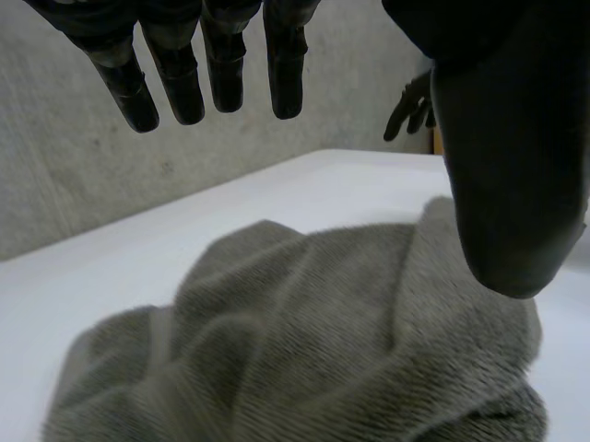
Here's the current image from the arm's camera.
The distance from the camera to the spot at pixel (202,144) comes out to 31.2in.
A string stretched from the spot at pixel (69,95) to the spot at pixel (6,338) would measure 16.9in.
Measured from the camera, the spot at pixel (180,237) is 22.0in away.
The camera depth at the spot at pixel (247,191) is 29.2in.
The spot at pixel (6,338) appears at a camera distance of 14.6in.
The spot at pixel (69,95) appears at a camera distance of 24.3in.
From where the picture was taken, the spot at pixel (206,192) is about 31.1in away.
